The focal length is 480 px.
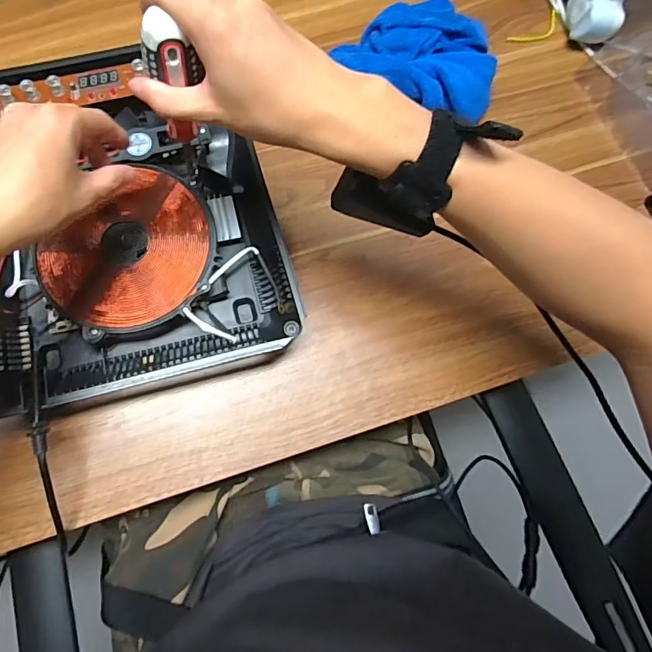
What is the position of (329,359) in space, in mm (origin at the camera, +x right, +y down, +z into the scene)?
(0, 27, 463)

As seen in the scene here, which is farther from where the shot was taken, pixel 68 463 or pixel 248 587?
pixel 248 587

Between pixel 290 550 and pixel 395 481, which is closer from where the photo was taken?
pixel 290 550

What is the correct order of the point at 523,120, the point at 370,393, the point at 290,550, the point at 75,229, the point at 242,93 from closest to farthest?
the point at 242,93
the point at 75,229
the point at 370,393
the point at 290,550
the point at 523,120

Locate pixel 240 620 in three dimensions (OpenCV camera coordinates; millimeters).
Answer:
(-76, 240, 436)

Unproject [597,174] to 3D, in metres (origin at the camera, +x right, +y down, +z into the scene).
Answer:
(0.292, -0.171, 0.567)

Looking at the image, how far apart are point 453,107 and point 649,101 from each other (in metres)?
0.27

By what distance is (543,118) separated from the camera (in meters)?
0.57

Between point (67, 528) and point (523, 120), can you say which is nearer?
point (67, 528)

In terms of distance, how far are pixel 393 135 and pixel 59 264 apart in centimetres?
29.8

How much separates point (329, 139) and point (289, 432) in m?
0.27

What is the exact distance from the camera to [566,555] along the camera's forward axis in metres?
0.56

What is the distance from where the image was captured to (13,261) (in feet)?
1.33

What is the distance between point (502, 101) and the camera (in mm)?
577

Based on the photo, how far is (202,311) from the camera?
426 millimetres

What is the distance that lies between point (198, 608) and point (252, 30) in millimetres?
477

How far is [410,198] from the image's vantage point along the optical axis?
0.971 feet

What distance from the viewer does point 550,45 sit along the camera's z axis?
22.91 inches

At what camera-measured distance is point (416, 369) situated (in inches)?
18.65

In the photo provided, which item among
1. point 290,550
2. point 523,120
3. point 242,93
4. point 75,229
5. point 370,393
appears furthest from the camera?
point 523,120

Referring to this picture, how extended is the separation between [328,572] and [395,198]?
34.2 cm

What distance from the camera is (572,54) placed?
0.58 meters

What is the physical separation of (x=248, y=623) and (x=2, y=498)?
232 millimetres
